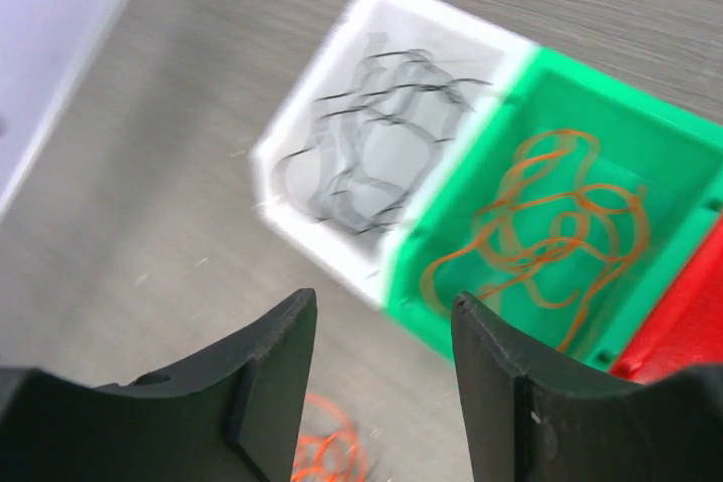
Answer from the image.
Q: To turn away from the green bin seen at (x=652, y=100), should the wrist camera pan right or left?
[A] left
[B] right
A: [A]
Q: Is it false that the green bin seen at (x=652, y=100) sits right of the photo's centre?
[A] yes
[B] no
A: [B]
